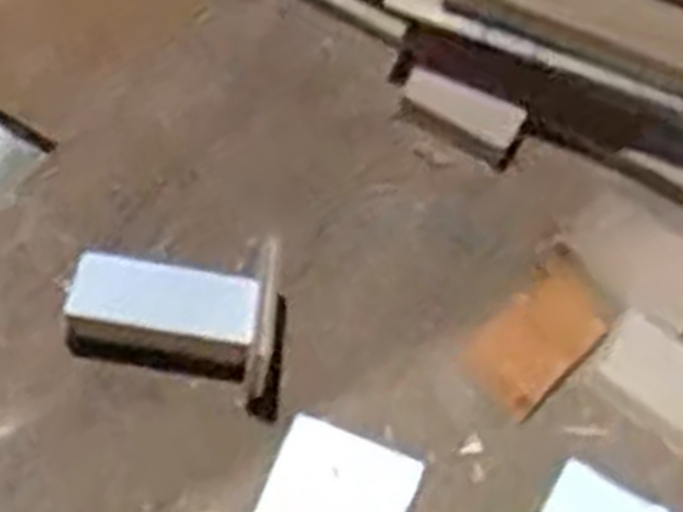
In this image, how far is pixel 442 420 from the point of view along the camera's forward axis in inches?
26.99

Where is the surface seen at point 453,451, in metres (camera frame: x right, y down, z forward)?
(0.057, 0.103, 0.673)

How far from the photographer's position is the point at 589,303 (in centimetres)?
73.5

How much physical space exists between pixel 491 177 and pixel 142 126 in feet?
0.704

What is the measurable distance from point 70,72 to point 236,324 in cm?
23.2

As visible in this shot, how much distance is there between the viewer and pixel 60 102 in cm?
77.0

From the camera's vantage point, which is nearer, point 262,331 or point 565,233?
point 262,331

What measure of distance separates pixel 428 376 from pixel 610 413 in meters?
0.096

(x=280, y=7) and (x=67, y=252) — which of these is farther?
(x=280, y=7)

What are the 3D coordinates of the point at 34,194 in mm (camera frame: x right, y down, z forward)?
(-178, -36, 717)

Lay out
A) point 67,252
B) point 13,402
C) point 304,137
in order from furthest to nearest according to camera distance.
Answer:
point 304,137, point 67,252, point 13,402

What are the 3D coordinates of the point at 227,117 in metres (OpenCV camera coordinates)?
(-0.071, -0.085, 0.778)

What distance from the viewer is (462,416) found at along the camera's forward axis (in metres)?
0.689

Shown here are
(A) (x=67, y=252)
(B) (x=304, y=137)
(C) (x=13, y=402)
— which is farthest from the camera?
(B) (x=304, y=137)

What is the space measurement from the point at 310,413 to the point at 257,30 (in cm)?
28.1

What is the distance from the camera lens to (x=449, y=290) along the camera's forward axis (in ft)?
2.416

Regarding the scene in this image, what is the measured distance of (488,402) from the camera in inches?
27.46

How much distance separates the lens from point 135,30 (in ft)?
2.674

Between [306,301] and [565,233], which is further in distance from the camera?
[565,233]

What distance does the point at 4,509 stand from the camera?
594 mm

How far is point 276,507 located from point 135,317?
0.403 ft

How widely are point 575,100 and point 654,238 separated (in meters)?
0.097

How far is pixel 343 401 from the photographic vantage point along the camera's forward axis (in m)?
0.677
